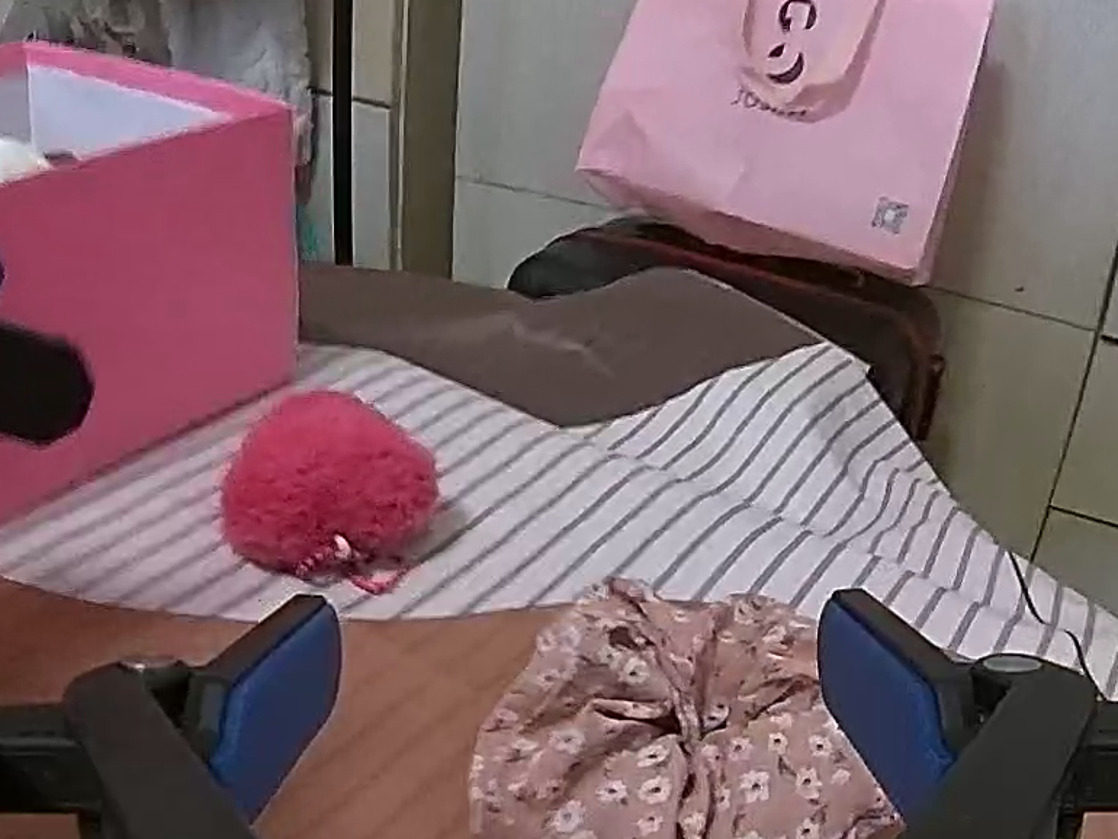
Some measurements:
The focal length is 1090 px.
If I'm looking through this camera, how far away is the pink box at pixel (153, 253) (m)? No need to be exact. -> 0.33 m
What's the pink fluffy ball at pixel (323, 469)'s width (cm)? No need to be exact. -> 6 cm
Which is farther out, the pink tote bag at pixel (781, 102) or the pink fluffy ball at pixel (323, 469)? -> The pink tote bag
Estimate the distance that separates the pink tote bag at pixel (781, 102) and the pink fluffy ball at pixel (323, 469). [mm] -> 656 mm
